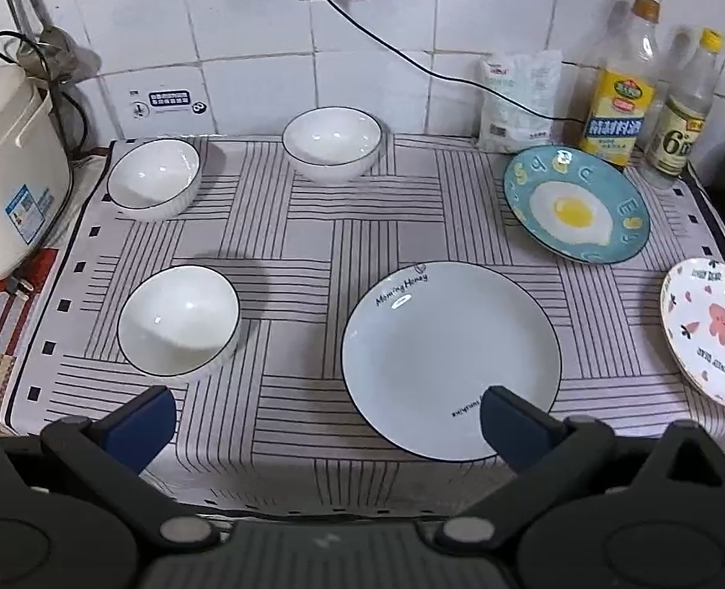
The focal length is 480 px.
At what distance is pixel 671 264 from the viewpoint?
0.515 m

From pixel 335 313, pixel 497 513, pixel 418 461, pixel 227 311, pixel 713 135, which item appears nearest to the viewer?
pixel 497 513

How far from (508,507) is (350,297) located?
0.419 m

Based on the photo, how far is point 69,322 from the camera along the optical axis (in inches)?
18.07

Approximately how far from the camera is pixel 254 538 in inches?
2.29

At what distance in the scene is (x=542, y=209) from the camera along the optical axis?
0.551 m

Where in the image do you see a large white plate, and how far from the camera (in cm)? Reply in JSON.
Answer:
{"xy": [449, 355], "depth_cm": 44.0}

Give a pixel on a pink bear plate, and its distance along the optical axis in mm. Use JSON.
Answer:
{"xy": [720, 331], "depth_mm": 451}

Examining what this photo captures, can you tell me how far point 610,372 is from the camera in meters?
0.434

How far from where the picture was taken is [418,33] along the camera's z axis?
0.520 m

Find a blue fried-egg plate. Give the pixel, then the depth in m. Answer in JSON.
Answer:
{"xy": [575, 209], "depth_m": 0.553}

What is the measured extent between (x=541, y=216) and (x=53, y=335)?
0.579 meters

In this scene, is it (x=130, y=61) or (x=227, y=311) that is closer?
(x=227, y=311)

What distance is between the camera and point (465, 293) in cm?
46.6

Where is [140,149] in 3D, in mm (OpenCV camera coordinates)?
(-276, -181, 535)

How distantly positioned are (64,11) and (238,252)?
404mm

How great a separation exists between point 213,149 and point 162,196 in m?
0.104

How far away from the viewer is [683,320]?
0.462 m

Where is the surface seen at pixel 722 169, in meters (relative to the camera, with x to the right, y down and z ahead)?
(0.641, -0.211, 0.650)

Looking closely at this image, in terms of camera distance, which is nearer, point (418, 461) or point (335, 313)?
point (418, 461)
